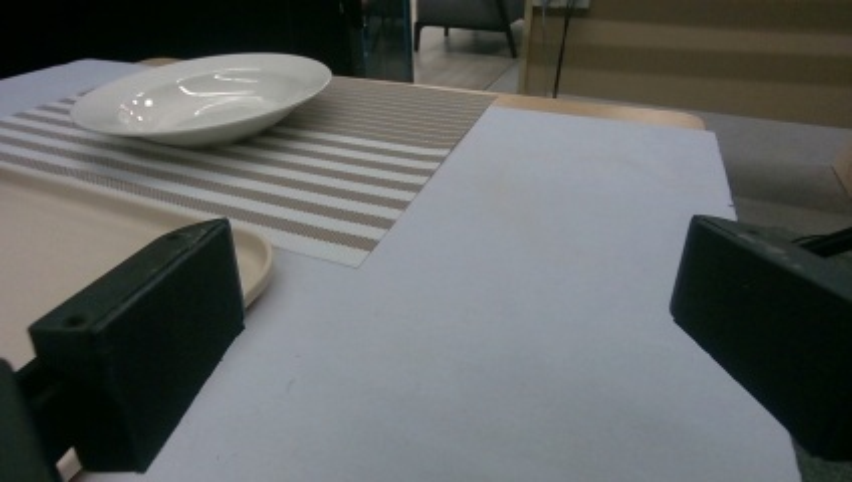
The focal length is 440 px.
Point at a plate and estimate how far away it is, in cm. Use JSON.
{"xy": [205, 101], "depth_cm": 43.6}
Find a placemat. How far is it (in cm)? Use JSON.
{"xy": [318, 181], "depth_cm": 31.4}
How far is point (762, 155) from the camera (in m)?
1.89
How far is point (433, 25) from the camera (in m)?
3.15
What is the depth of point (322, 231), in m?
0.26
